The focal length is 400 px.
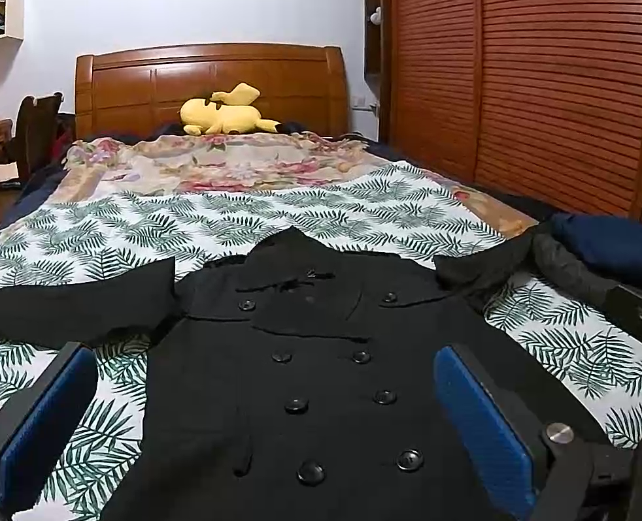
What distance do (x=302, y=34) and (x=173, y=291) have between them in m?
1.775

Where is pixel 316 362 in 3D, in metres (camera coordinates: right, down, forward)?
(-0.004, 0.114, 0.440)

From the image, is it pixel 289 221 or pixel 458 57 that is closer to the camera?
pixel 289 221

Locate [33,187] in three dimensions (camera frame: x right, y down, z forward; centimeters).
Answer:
(-95.4, -23.7, 108.2)

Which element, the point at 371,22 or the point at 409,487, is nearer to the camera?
the point at 409,487

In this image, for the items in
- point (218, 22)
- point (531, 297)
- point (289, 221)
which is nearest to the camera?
point (531, 297)

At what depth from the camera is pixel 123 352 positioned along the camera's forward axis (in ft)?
1.449

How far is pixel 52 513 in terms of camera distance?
21.4cm

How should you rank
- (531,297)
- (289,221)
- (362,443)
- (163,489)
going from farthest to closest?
(289,221), (531,297), (362,443), (163,489)

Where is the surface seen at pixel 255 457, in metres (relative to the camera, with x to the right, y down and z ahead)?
(-0.051, 0.167, 0.310)

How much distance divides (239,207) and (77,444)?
75.1cm

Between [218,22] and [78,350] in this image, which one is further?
[218,22]

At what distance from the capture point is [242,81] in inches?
71.24

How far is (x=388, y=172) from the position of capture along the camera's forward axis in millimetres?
1171

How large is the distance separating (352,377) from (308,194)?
72.9 centimetres

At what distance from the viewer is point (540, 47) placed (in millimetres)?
887

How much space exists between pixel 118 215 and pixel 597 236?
1017 mm

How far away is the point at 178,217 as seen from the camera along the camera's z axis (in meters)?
0.879

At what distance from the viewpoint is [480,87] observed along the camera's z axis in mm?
1162

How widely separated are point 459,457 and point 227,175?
1.160m

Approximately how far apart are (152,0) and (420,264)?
5.978 ft

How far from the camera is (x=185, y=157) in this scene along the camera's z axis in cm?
148.2

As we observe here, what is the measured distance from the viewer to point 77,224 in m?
0.812
